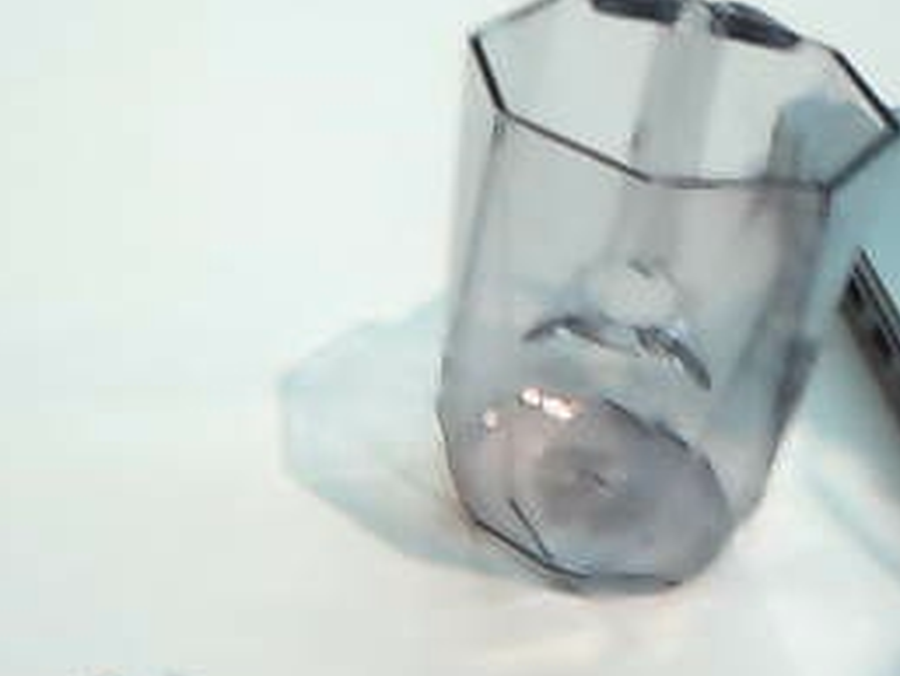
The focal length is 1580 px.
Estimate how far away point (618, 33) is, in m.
0.339
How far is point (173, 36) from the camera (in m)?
0.528
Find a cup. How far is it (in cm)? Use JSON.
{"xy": [656, 281], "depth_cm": 28.7}
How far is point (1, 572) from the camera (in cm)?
31.8
